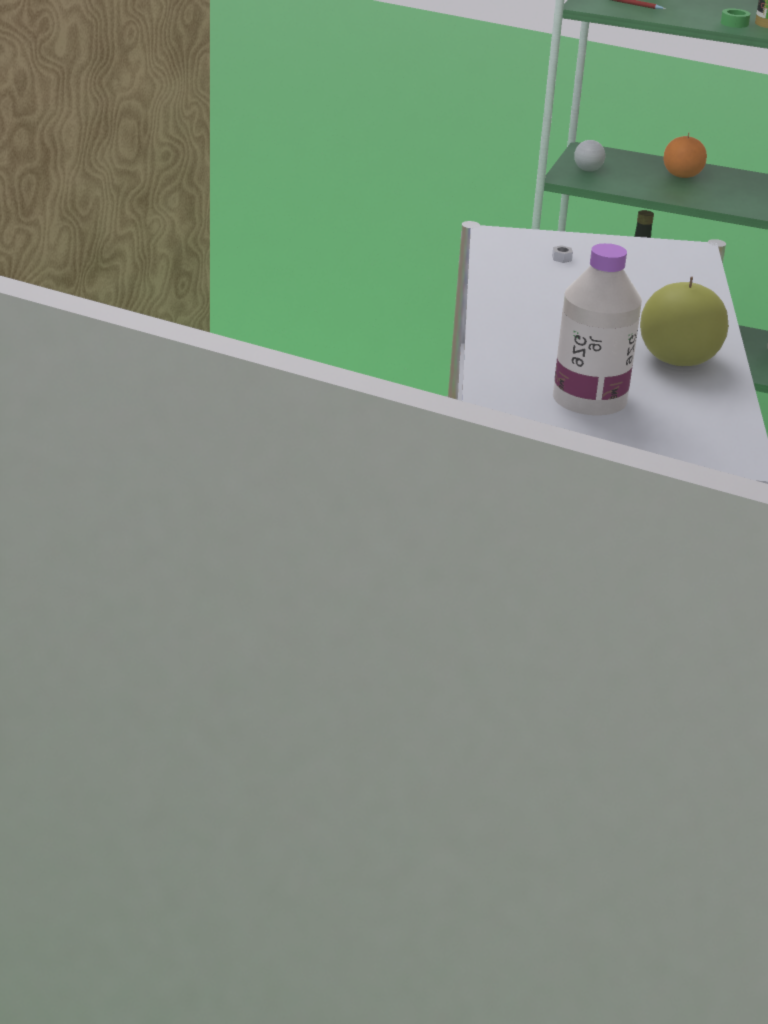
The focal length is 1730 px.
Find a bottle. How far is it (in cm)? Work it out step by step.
Position in the image: (598, 336)
Edge pixels: (587, 414), (610, 244)
Size in the image = √((610 − 587)² + (414 − 244)²) = 172 px
Actual size ≈ 14.8 cm
Depth = focal length × actual size / size in the image = 1730 × 14.8 / 172 = 148.9 cm
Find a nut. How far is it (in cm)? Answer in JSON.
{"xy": [562, 254], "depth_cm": 177.6}
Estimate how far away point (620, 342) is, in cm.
147.0
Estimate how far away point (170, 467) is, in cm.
106.3
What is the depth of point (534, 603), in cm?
98.8
